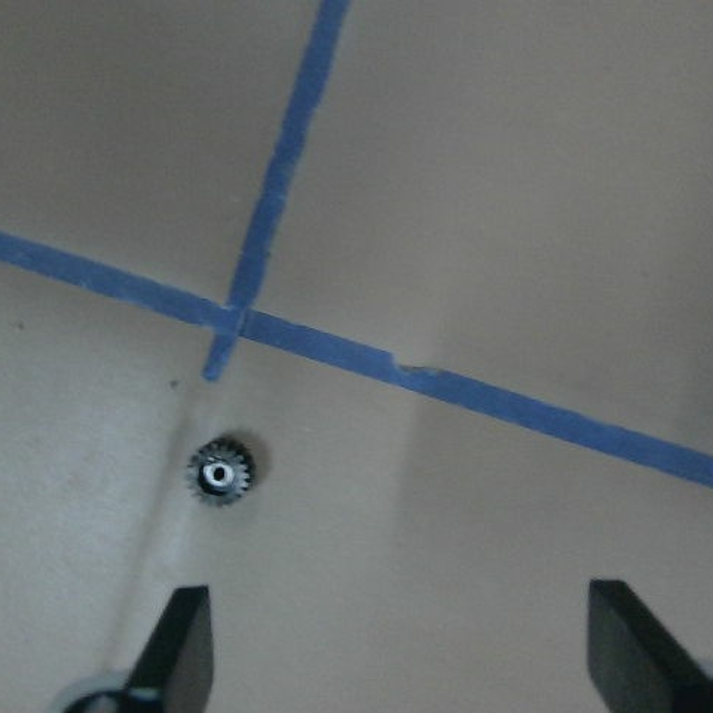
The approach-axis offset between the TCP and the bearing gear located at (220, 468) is 7.6 cm.
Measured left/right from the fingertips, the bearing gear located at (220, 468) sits 5.4 cm to the left.
